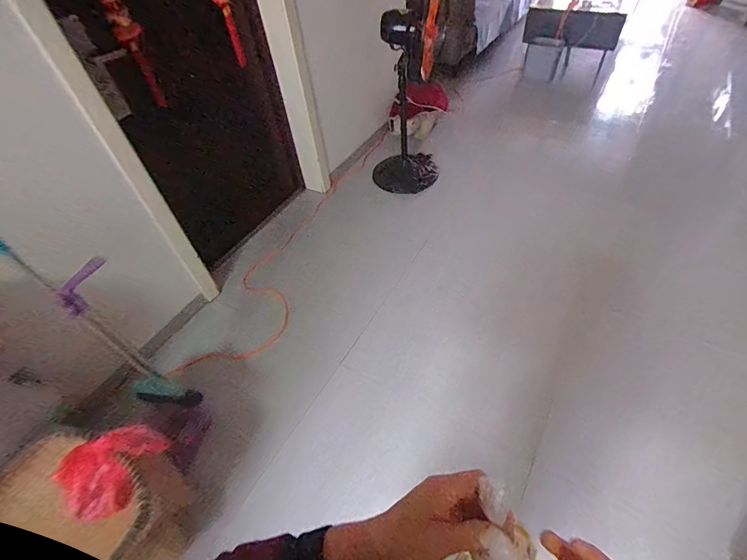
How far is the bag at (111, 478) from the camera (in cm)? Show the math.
Endpoints: (63, 495), (170, 442)
True span ≈ 32.5 cm
Span in pixels = √((170 − 63)² + (495 − 442)²) = 119 px
Focal length ≈ 380 px
Distance = focal length × true span ÷ span in pixels = 380 × 32.5 ÷ 119 = 103.8 cm
